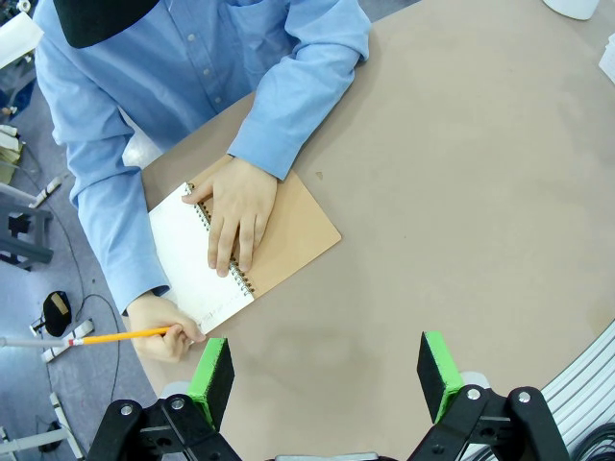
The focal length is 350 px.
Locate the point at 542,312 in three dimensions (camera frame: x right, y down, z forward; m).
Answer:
(0.304, 0.100, 0.369)

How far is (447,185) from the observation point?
1.405 ft

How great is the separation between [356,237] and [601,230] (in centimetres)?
36.2

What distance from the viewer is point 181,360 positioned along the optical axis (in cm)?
45.6

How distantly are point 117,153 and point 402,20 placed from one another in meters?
0.52

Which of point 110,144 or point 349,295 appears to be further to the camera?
point 110,144

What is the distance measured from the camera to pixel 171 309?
1.381 ft

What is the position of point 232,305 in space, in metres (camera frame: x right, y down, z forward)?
(-0.100, 0.095, 0.453)

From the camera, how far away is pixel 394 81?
0.47 metres

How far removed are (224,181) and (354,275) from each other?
8.18 inches

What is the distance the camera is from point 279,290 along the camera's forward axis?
448mm

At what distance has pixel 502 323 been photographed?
380 mm

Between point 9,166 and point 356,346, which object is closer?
point 356,346

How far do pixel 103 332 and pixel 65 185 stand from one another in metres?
0.94

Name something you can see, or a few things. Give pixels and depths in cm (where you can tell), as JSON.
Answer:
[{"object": "brown cover", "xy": [293, 236], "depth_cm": 45.6}, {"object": "orange pencil", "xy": [124, 335]}]

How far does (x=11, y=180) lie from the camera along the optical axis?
76.91 inches

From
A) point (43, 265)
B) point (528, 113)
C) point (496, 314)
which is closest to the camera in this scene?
point (496, 314)

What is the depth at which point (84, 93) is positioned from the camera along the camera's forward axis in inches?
16.30
